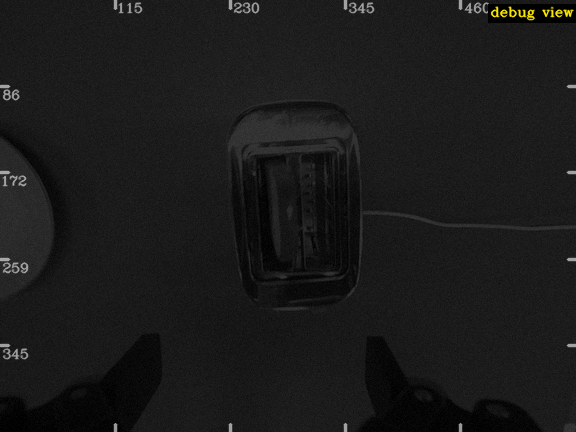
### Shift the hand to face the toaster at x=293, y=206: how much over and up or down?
1.6cm to the right and 4.9cm up to line up with the toaster at x=293, y=206.

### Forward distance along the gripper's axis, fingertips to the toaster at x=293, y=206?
Close to 19.3cm.

